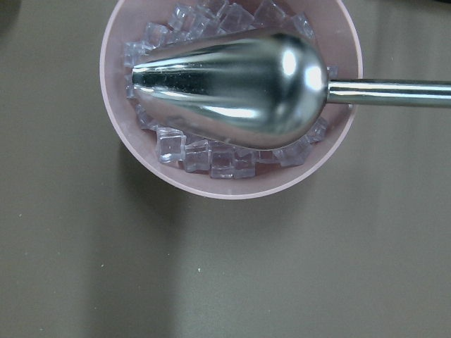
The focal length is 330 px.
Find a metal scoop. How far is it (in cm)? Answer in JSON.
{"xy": [252, 88], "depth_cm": 23.3}
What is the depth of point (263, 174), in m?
0.298
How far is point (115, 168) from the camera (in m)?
0.338
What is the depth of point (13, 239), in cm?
33.2
